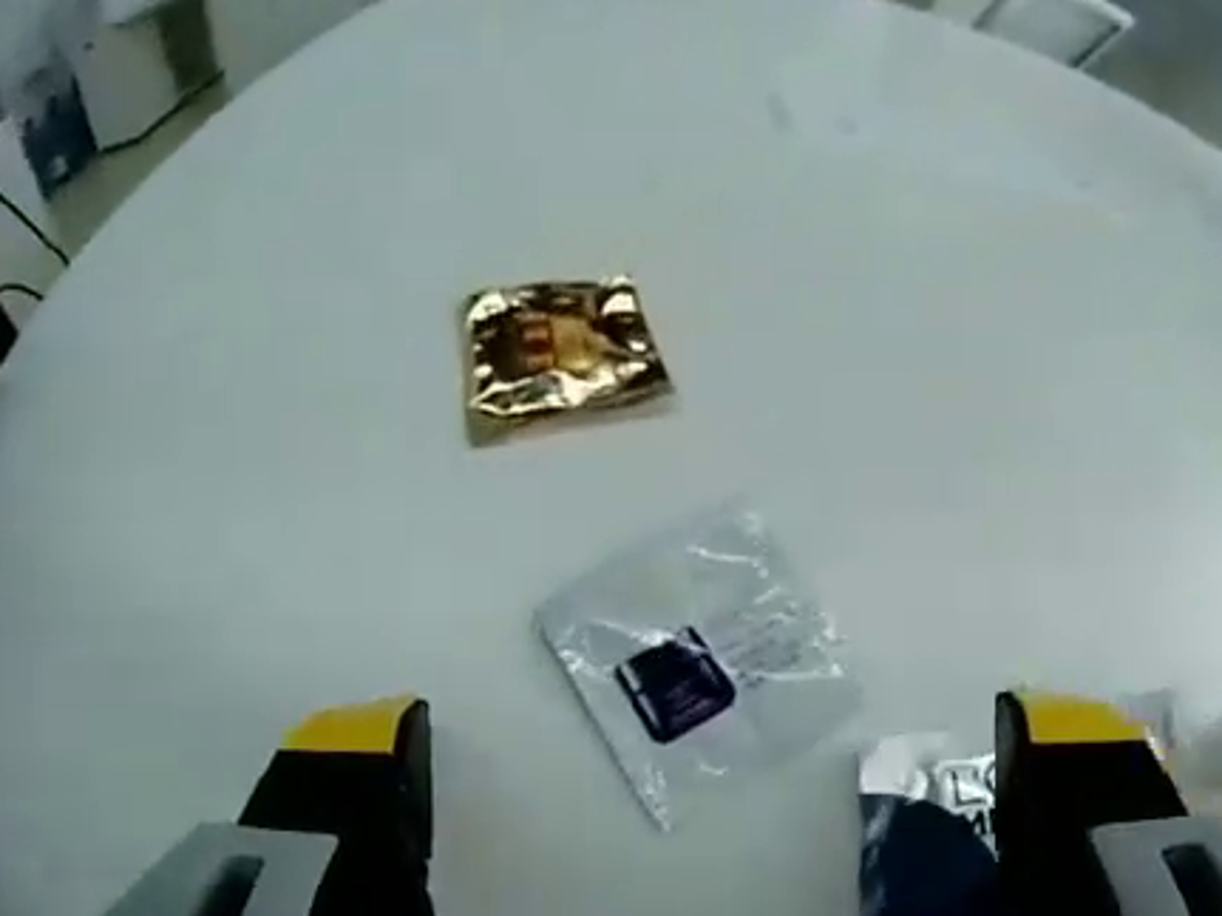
To push the gold foil packet seen at (562, 353) toward the dark sachet seen at (931, 886), which side of the gold foil packet seen at (562, 353) does my hand go on, right or left, from the camera's view? Answer: left
Which is safer from a crop that removes the top part of the photo, the dark sachet seen at (931, 886) or the gold foil packet seen at (562, 353)? Answer: the dark sachet
If I exchange the positions of the gold foil packet seen at (562, 353) and the dark sachet seen at (931, 886), which way does the dark sachet seen at (931, 886) travel in this photo, right or left? Answer: left
